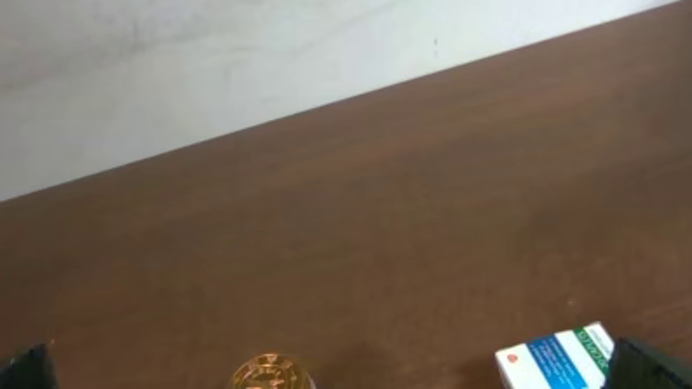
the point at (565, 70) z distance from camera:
54.4 cm
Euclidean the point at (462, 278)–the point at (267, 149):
28.5 cm
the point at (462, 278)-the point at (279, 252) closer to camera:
The point at (462, 278)
